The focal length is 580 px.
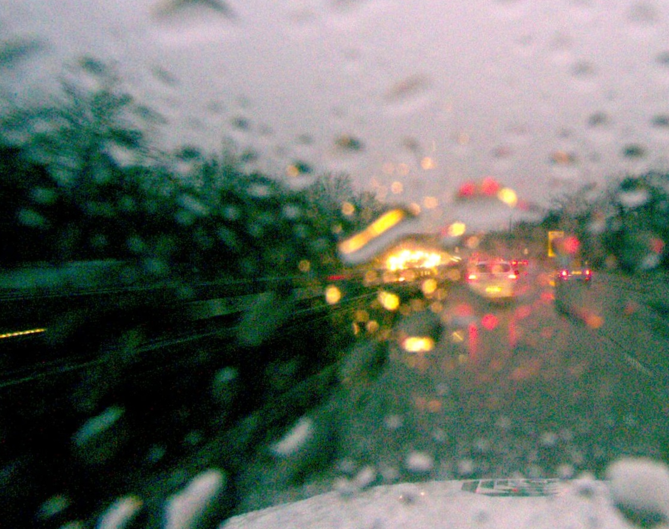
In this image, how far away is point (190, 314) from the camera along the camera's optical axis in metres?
7.52

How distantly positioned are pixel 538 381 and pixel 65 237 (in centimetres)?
3153

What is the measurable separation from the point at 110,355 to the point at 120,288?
0.63 m

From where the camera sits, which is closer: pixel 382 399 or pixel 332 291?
pixel 382 399

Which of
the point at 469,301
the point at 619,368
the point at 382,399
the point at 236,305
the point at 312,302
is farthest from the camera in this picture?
the point at 469,301

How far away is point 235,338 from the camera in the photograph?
766cm

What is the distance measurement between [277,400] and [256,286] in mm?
2343

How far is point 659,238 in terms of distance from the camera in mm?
55389

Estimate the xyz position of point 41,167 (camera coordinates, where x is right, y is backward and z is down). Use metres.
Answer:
(-13.30, -33.21, -4.60)

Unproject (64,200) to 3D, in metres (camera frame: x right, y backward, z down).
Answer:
(-14.92, -40.13, -3.70)

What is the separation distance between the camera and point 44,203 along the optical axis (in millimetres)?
36313

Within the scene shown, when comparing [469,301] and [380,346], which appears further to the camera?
[469,301]

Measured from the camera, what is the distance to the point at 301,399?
686 cm

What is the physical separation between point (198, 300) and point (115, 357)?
1.85 metres

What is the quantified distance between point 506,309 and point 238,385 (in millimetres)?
12372

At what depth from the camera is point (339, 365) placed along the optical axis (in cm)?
860

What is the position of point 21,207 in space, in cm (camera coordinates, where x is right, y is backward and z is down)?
(-1413, -3333, -271)

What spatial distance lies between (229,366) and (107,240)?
31.6 metres

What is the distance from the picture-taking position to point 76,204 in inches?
1329

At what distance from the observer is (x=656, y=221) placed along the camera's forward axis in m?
54.9

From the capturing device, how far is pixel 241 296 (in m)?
8.67

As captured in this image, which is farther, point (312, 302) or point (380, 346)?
point (312, 302)

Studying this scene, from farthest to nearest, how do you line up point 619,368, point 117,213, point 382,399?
point 117,213 > point 619,368 > point 382,399
